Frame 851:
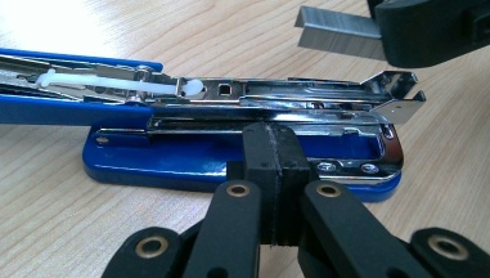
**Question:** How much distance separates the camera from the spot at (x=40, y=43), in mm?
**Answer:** The spot at (x=40, y=43) sits about 156 mm away.

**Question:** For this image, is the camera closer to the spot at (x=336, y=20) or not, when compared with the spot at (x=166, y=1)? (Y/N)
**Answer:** Y.

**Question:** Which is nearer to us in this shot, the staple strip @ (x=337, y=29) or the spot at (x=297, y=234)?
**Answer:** That would be the spot at (x=297, y=234).

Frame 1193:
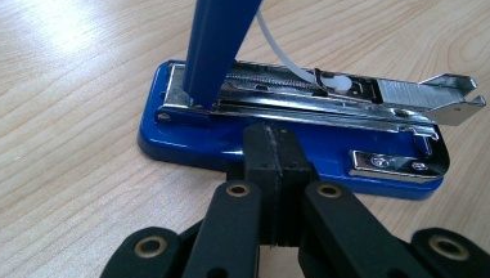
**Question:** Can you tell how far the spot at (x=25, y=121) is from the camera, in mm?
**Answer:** It's about 112 mm away.

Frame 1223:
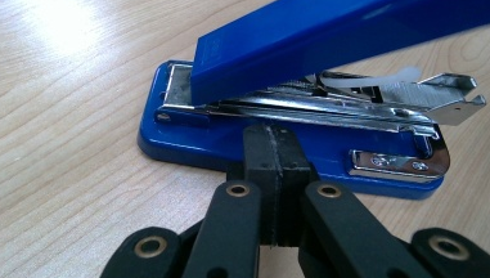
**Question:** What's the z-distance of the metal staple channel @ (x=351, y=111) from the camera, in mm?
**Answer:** It's about 111 mm away.

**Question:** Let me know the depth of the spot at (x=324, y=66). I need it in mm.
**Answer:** About 83 mm.

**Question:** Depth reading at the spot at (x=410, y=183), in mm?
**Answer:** It's roughly 118 mm from the lens.

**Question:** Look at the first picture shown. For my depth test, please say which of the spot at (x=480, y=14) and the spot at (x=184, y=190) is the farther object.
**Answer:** The spot at (x=184, y=190), by depth.

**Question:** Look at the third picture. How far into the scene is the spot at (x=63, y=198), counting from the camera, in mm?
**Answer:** I'd estimate 98 mm.

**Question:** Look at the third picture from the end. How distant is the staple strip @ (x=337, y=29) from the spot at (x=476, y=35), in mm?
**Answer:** Roughly 35 mm in a straight line.

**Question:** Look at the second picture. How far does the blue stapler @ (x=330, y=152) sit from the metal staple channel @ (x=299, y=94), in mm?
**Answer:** It comes to 28 mm.

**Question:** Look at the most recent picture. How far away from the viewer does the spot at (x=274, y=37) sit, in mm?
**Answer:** Roughly 83 mm.

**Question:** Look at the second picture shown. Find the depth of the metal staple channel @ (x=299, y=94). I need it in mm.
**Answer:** Around 109 mm.

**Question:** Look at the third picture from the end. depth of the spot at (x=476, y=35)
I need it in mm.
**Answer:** About 74 mm from the camera.

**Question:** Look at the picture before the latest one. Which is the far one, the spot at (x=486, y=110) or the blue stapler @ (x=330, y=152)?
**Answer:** The farther one is the spot at (x=486, y=110).

